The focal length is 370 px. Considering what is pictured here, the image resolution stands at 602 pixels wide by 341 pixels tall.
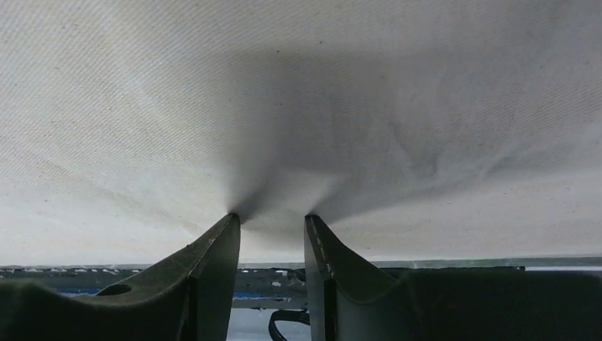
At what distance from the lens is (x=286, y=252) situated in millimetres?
191

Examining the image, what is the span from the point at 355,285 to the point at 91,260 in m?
0.209

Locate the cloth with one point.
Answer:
[175, 102]

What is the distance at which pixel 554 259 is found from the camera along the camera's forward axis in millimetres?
186

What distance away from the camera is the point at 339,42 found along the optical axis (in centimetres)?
7.1

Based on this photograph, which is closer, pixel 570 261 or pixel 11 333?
pixel 11 333

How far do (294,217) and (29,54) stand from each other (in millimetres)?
103

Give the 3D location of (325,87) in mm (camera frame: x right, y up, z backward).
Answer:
(5, 19, -82)

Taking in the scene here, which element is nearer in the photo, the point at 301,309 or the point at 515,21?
the point at 515,21

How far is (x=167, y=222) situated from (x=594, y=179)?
158 millimetres

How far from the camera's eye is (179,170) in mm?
118

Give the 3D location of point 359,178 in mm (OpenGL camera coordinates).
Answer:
(19, -3, -120)

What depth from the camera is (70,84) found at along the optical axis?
8.3cm

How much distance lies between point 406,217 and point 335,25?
9.9cm

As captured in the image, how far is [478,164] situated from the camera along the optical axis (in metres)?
0.110

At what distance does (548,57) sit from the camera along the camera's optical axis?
74mm

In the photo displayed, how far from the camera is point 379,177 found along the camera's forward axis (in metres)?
0.119

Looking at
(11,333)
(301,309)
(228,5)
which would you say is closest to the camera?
(11,333)
